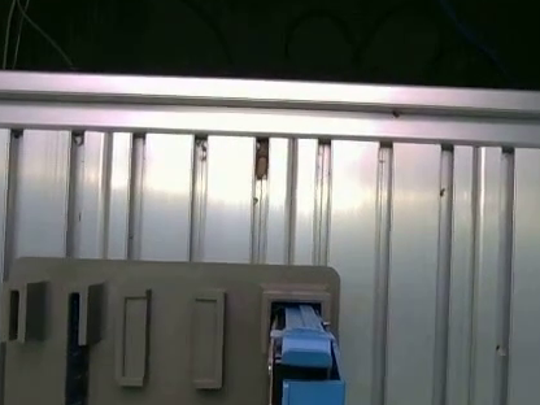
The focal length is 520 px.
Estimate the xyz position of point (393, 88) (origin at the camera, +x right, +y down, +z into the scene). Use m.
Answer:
(0.080, -0.073, 0.335)

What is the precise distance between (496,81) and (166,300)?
108.3cm

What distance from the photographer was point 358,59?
1.179m

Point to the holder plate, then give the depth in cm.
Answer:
(160,309), 31.8 cm

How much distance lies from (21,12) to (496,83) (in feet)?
3.589

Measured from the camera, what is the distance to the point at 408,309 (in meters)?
0.324

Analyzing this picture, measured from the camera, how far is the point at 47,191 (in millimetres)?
336

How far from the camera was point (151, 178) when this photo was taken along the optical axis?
33.6 centimetres

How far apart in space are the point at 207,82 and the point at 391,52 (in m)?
0.935

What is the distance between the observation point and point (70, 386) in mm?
296

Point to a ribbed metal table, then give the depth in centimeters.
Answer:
(523, 309), 32.2 centimeters

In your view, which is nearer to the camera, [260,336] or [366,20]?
[260,336]

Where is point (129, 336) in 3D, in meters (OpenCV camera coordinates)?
(-0.086, 0.082, 0.311)

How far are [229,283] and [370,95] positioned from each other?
0.150 meters

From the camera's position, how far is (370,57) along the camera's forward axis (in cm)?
117.9

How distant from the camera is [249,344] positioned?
12.38 inches

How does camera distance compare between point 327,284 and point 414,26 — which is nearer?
point 327,284

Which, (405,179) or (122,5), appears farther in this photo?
(122,5)

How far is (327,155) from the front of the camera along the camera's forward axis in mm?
338
